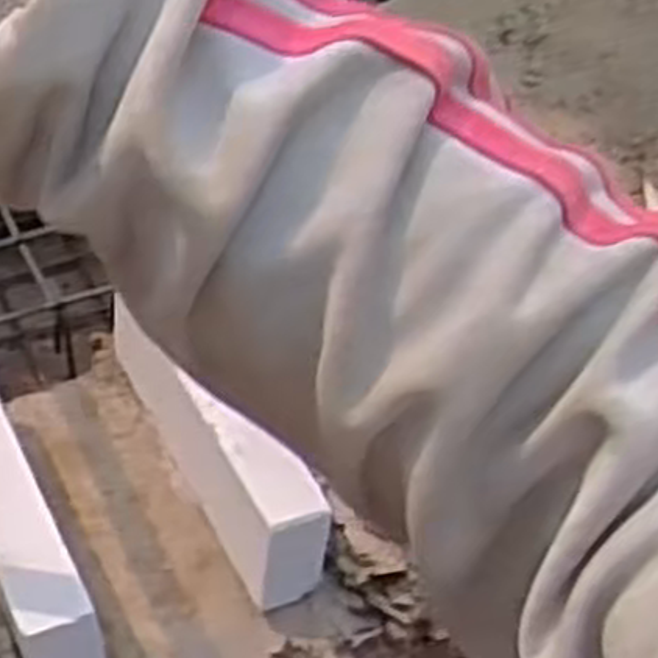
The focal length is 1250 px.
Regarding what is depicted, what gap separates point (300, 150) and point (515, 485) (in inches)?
3.57

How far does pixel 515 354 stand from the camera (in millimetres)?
263

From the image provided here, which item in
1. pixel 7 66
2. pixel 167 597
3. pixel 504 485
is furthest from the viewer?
pixel 167 597

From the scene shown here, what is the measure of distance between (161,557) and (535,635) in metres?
1.683

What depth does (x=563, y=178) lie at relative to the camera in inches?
10.64

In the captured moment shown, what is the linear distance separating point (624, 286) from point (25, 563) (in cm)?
155.6

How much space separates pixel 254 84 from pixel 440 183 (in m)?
0.044

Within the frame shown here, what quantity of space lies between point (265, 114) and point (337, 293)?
0.133ft

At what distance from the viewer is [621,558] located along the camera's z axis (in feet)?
0.864

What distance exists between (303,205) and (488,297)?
0.043 meters

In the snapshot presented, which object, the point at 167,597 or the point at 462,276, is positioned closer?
the point at 462,276

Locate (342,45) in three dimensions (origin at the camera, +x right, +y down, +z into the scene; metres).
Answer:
(0.002, -0.058, 0.263)

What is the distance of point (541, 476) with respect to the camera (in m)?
0.284

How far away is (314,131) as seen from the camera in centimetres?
26.4

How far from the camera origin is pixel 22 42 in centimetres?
24.1

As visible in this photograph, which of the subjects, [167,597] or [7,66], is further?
[167,597]

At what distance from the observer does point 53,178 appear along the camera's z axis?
0.267 metres

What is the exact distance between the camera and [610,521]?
0.880ft

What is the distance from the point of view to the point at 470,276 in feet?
0.871

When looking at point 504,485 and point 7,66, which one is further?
point 504,485

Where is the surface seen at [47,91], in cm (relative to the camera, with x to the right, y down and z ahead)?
(-5.6, -4.7, 24.8)

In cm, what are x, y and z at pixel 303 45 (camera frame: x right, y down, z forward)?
(-0.6, -5.9, 26.5)

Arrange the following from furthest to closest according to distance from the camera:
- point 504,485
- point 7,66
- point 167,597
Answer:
point 167,597 > point 504,485 > point 7,66
